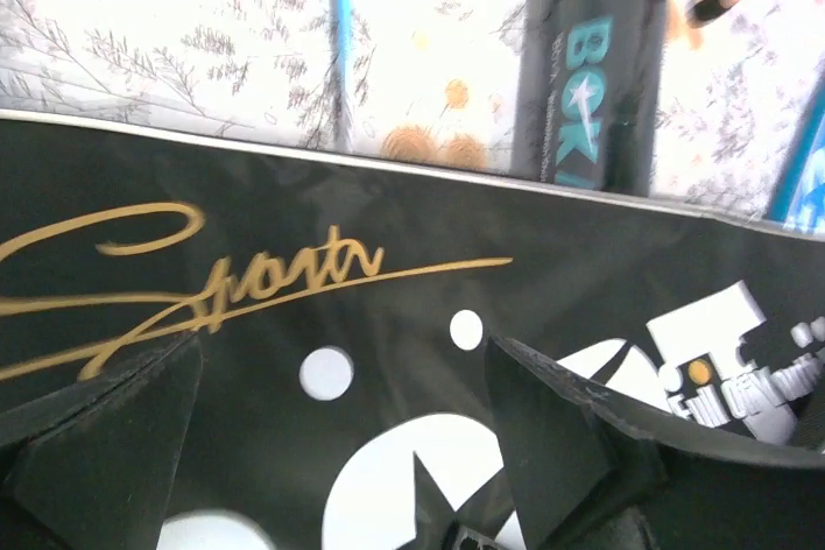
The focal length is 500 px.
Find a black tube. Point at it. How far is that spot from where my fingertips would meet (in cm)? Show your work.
Where the fingertips would meet: pixel (342, 348), depth ≈ 14.9 cm
Black tube: pixel (592, 57), depth ≈ 29.6 cm
Forward = object depth − fingertip depth = 29.6 − 14.9 = 14.7 cm
Right of the fingertips ≈ 14.7 cm
Down from the fingertips ≈ -15.4 cm
Total distance = √(forward² + right² + down²) = √(14.7² + 14.7² + (-15.4)²) = 25.9 cm
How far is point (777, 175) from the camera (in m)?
0.503
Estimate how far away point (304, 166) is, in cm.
19.7
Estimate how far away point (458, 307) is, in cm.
20.7
